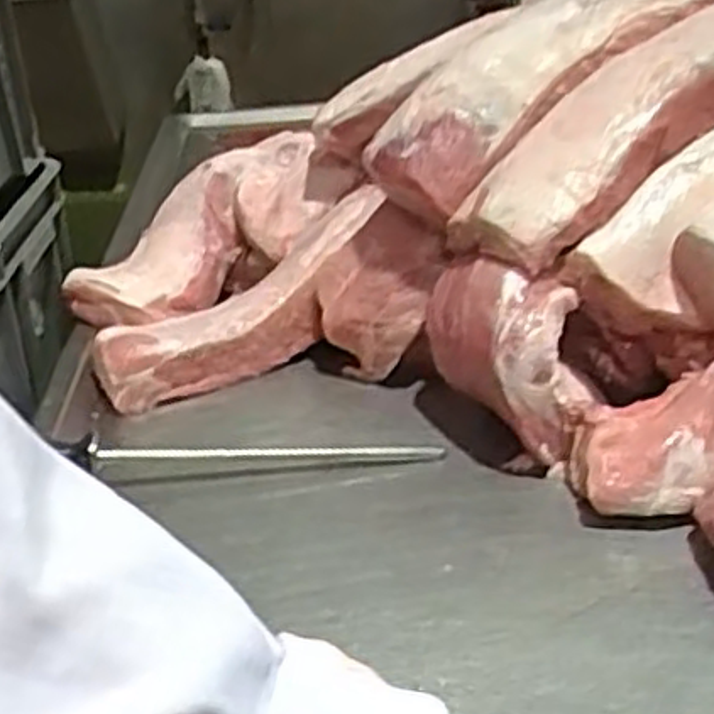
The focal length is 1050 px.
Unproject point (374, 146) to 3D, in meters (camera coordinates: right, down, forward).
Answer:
(0.017, -0.206, 1.022)

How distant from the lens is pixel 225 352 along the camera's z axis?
1.05 m

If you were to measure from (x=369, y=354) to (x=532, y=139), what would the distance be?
0.26 m

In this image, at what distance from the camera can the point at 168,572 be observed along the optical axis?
287 mm

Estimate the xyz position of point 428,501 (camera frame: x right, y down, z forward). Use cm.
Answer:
(6.0, 12.0, 87.1)

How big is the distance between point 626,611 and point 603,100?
474 millimetres

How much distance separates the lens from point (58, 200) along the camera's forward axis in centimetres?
115.7

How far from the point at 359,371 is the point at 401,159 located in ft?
0.72

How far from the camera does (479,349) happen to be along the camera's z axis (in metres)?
0.88

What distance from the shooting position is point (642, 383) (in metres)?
0.98

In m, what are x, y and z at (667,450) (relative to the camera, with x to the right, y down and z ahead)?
(0.240, 0.073, 0.815)

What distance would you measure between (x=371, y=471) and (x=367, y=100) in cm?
45.0

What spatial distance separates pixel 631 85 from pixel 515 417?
0.33m

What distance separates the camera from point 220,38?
2.55m

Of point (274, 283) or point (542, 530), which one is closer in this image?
point (542, 530)

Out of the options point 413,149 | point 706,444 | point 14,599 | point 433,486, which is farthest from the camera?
point 413,149

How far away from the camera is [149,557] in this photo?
28.9 cm

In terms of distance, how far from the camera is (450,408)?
1017mm

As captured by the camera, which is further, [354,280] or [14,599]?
[354,280]

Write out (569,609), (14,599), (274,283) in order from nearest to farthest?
(14,599)
(569,609)
(274,283)

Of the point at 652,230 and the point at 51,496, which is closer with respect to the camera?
the point at 51,496

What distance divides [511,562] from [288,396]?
343mm

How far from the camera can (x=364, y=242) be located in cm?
107.8
